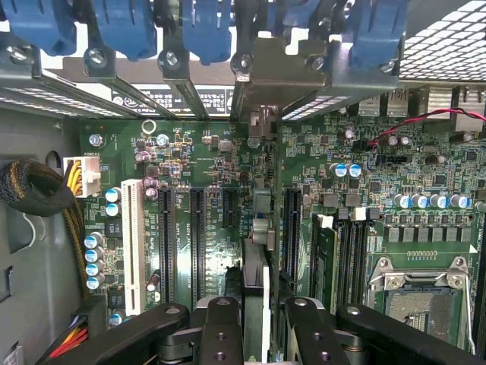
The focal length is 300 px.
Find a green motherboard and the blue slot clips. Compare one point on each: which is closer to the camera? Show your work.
Green motherboard: at (228, 189), depth ≈ 19.3 cm
Blue slot clips: at (205, 30), depth ≈ 7.1 cm
Depths: 7.1 < 19.3
Closer to the camera: blue slot clips
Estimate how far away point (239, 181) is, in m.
0.20
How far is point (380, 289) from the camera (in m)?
0.21
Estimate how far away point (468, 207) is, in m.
0.21
